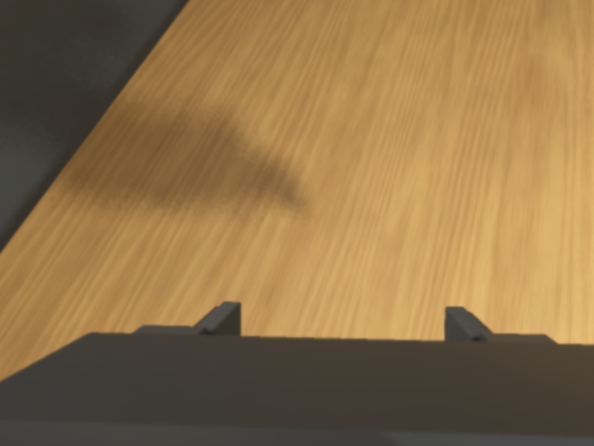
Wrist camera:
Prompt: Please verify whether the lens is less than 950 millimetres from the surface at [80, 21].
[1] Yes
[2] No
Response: 1

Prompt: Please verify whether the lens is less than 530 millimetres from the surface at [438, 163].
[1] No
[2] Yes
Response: 2

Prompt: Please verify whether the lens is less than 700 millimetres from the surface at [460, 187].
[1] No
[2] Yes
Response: 2

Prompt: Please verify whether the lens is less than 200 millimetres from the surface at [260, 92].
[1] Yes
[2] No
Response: 2

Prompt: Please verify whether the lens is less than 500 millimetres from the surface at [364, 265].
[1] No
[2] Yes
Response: 2

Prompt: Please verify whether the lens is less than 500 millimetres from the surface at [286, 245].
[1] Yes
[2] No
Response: 1

